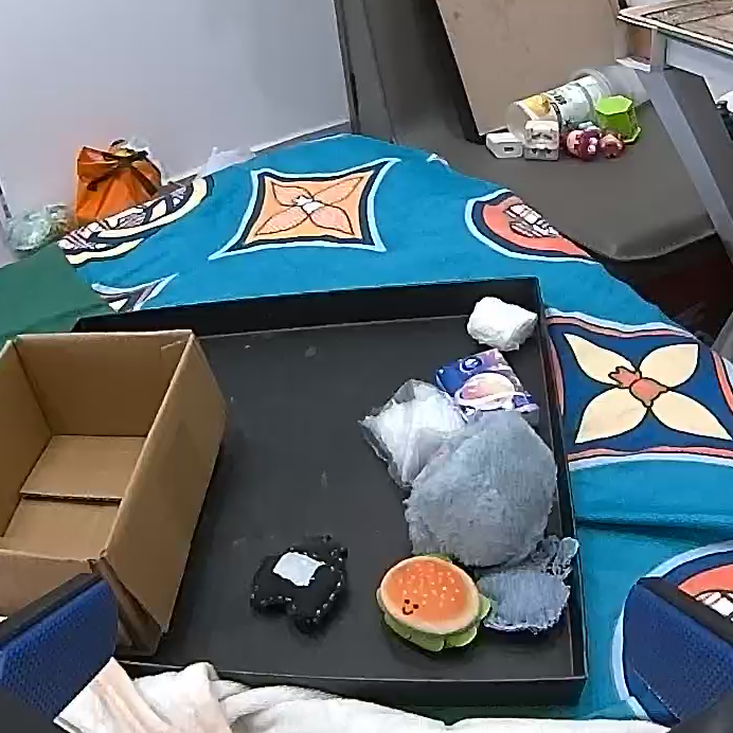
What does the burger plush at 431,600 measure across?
0.062 m.
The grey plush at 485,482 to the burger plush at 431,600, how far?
0.071 m.
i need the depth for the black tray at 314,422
0.577 m.
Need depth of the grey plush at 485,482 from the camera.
0.422 m.
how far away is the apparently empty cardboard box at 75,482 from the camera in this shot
0.542 m.
